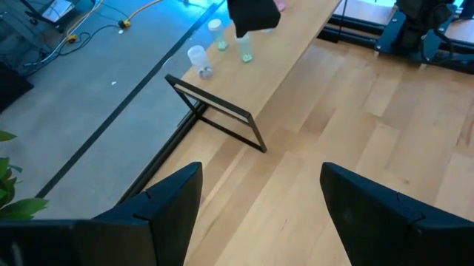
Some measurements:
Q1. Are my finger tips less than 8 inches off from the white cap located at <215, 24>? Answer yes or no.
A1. no

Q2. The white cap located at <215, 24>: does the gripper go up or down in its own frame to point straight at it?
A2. up

